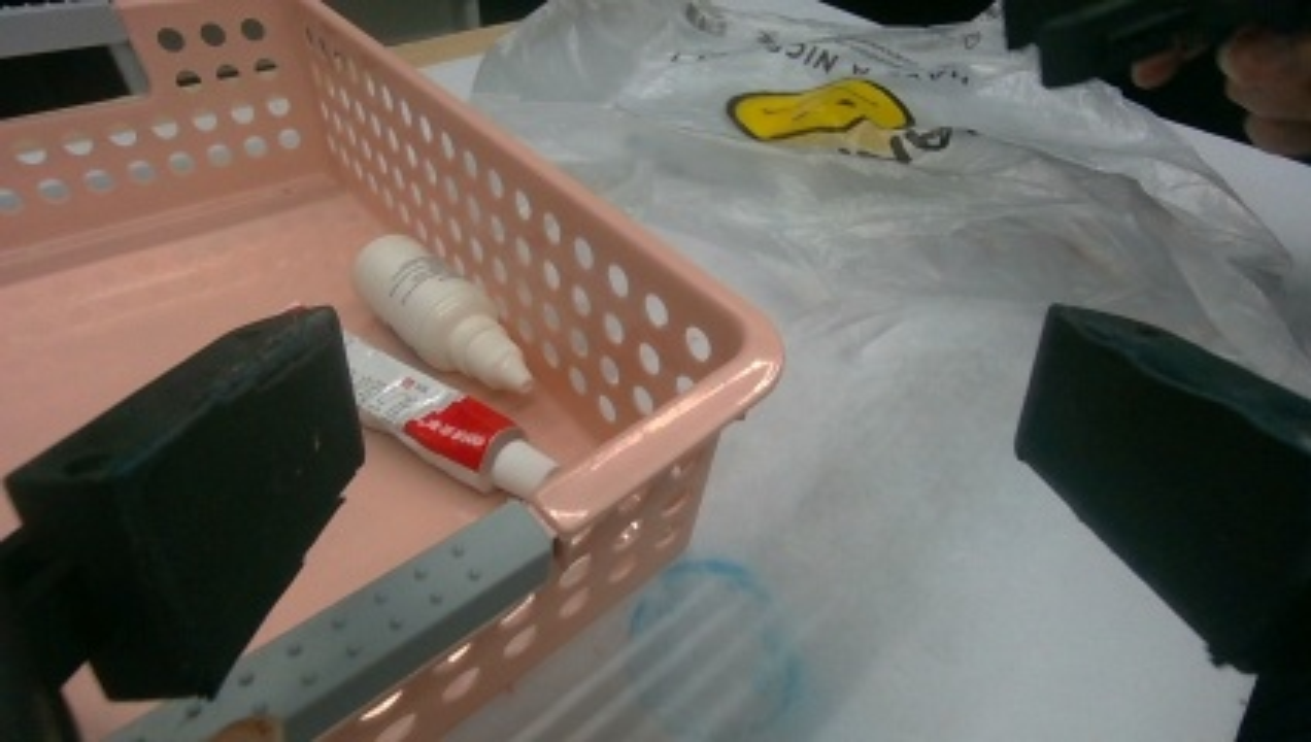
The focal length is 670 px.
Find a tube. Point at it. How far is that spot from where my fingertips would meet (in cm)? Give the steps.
Where the fingertips would meet: at (685, 342), depth: about 10.8 cm
Tube: at (462, 437), depth: about 19.5 cm
Ahead = object depth - fingertip depth = 19.5 - 10.8 = 8.7 cm
Right of the fingertips: about -6.1 cm
Down from the fingertips: about 2.4 cm
Distance = sqrt(ahead^2 + right^2 + down^2) = sqrt(8.7^2 + (-6.1)^2 + 2.4^2) = 10.9 cm
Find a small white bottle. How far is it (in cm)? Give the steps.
Position in the image: (434, 307)
Edges: (415, 350), (477, 289)
Size in pixels = sqrt((477 - 415)^2 + (350 - 289)^2) = 87 px
Real size: about 2.9 cm
Distance = focal length * real size / size in pixels = 670 * 2.9 / 87 = 22.3 cm
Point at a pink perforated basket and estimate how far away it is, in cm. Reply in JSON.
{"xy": [199, 193], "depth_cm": 29.2}
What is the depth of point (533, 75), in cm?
42.0
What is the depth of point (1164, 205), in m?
0.357
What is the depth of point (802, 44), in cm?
48.7
